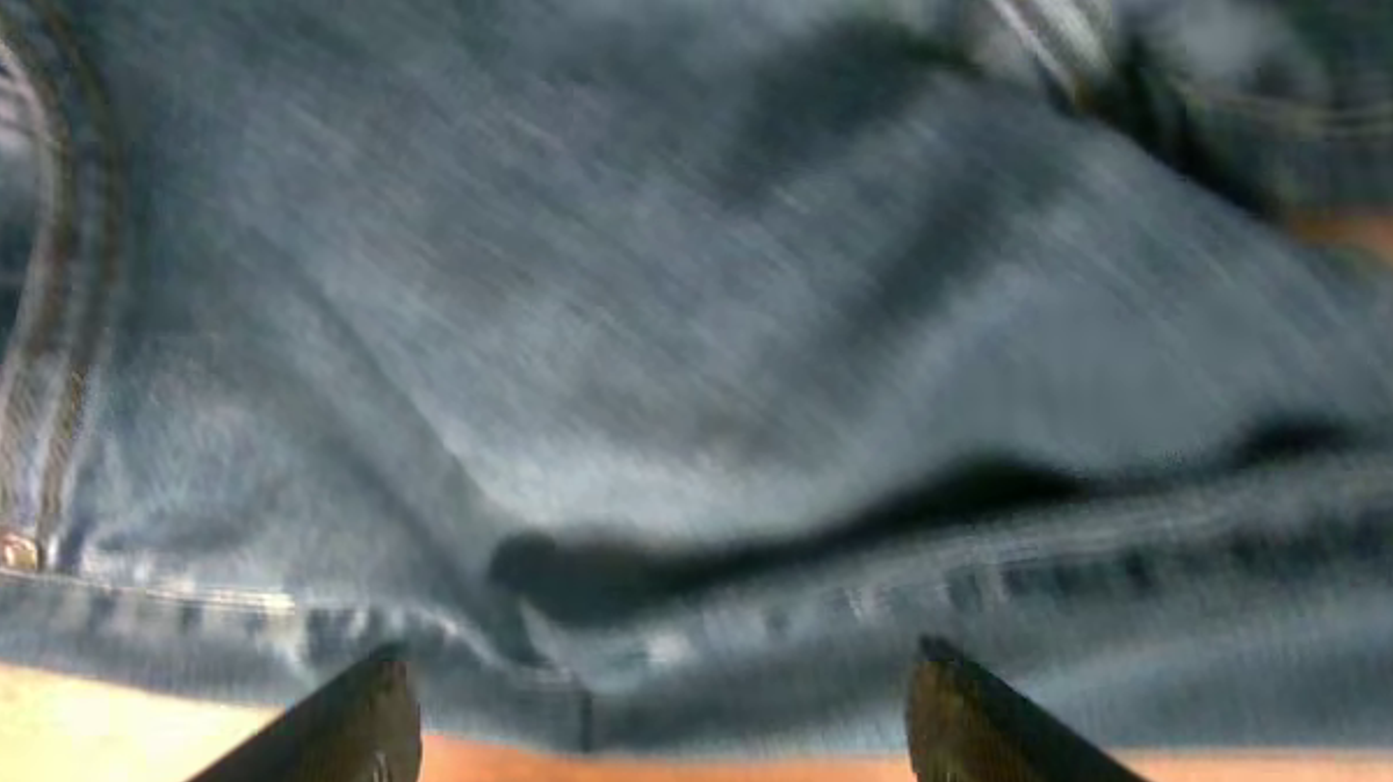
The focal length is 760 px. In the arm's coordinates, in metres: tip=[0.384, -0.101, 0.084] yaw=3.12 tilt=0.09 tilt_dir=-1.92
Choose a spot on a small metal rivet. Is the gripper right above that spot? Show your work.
Small metal rivet: at (8, 546)
Where the gripper would land: (657, 468)
Error right in the image ≈ -0.125 m
Error up in the image ≈ -0.011 m
Image right, in the arm's axes = (cos(yaw), sin(yaw)) = (cos(3.12), sin(3.12)) = (-1.000, 0.022)
Image up, in the arm's axes = (-sin(yaw), cos(yaw)) = (-0.022, -1.000)
Move = error right * image right + error up * image up = -0.125 * (-1.000, 0.022) + (-0.011) * (-0.022, -1.000) = (0.125, 0.008) m
Target = tip + move = (0.384, -0.101) + (0.125, 0.008) = (0.509, -0.093) m
Distance to move = sqrt(0.125^2 + 0.008^2) = 0.125 m
Lined up (within 0.02 m)? 0.125 >= 0.02, so no
